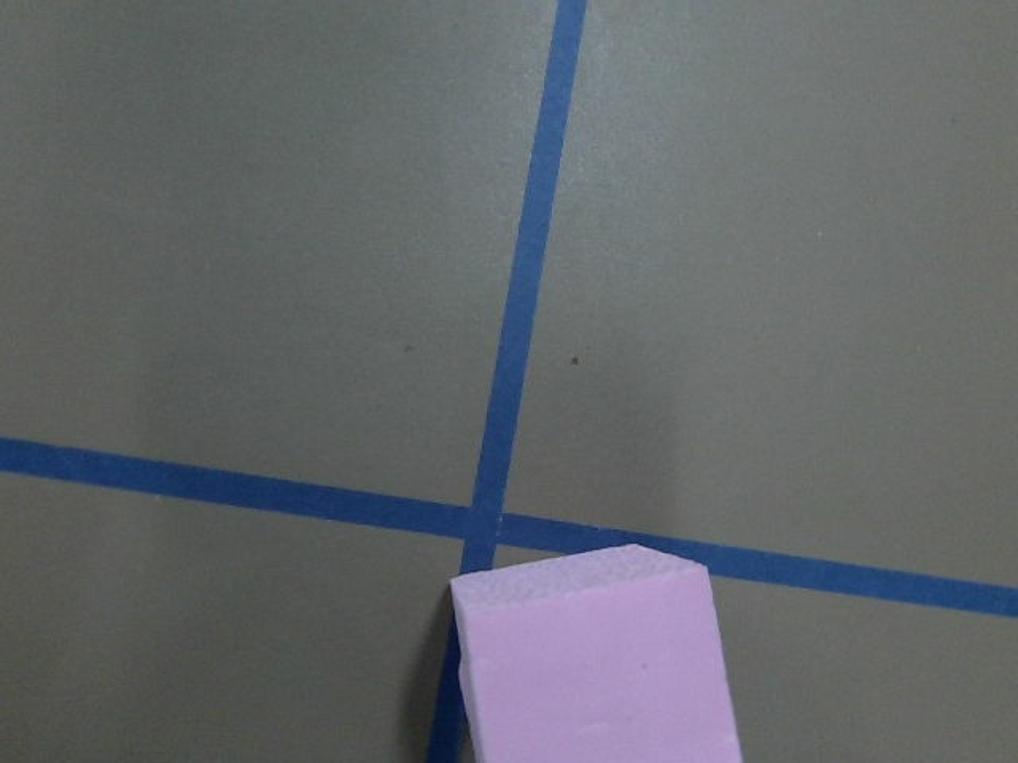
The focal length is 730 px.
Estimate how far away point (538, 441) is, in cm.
23.8
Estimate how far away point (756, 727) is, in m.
0.237
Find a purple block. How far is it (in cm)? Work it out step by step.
Location: (592, 663)
Edges: (462, 692), (721, 647)
Size in the image = √((721 - 462)² + (692 - 647)²) = 263 px
Real size ≈ 6.2 cm
Depth = focal length × real size / size in the image = 730 × 6.2 / 263 = 17.2 cm
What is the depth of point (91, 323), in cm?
22.4
